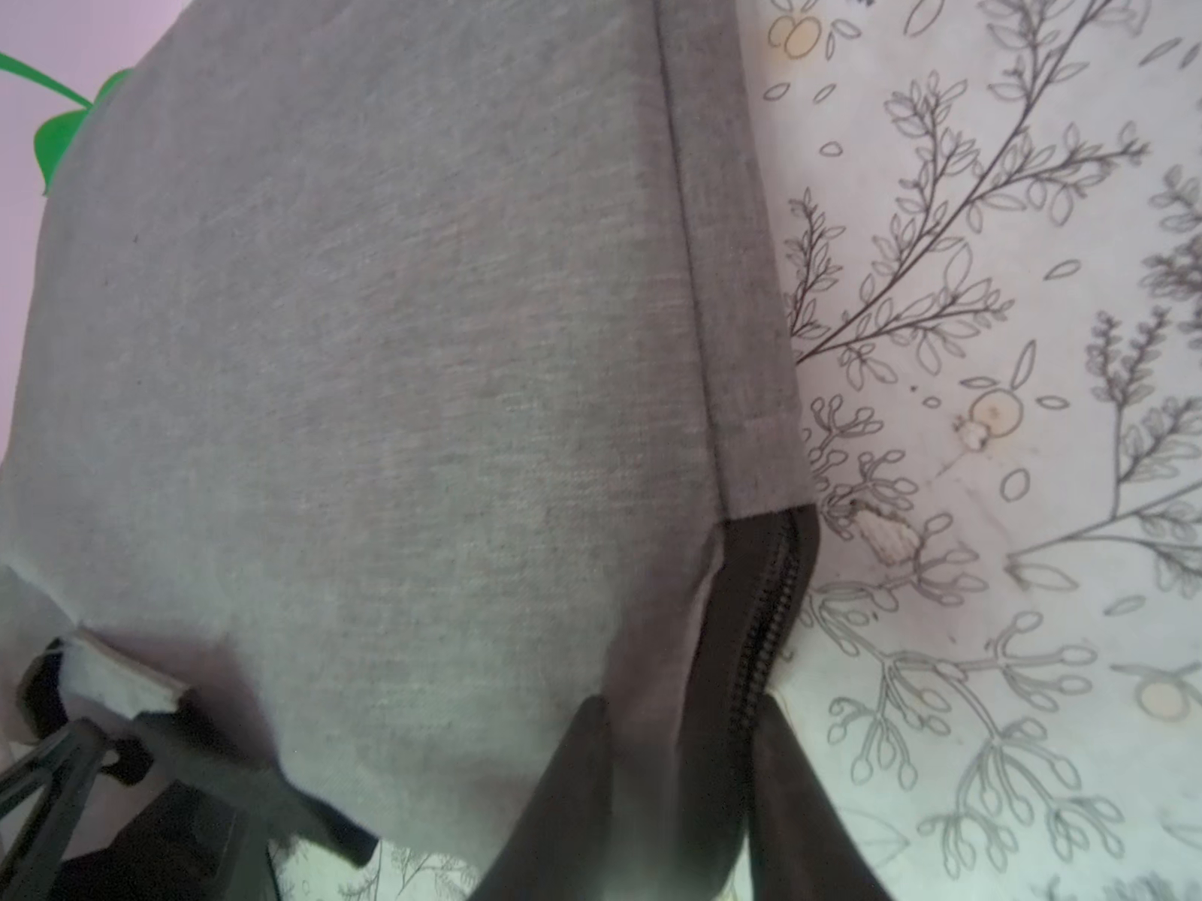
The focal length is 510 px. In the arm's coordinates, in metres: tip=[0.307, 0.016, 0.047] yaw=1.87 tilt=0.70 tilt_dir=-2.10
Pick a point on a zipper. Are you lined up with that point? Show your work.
Zipper: pixel (765, 616)
Going straight down, the gripper lands at: (678, 735)
Error right in the picture ~ 0.015 m
Error up in the picture ~ 0.021 m
Picture right, in the arm's axes = (cos(yaw), sin(yaw)) = (cos(1.87), sin(1.87)) = (-0.295, 0.956)
Picture up, in the arm's axes = (-sin(yaw), cos(yaw)) = (-0.956, -0.295)
Move = error right * picture right + error up * picture up = 0.015 * (-0.295, 0.956) + 0.021 * (-0.956, -0.295) = (-0.025, 0.008) m
Goal = tip + move = (0.307, 0.016) + (-0.025, 0.008) = (0.282, 0.024) m
Distance to move = sqrt((-0.025)**2 + 0.008**2) = 0.026 m
Lined up (within 0.02 m)? 0.026 >= 0.02, so no
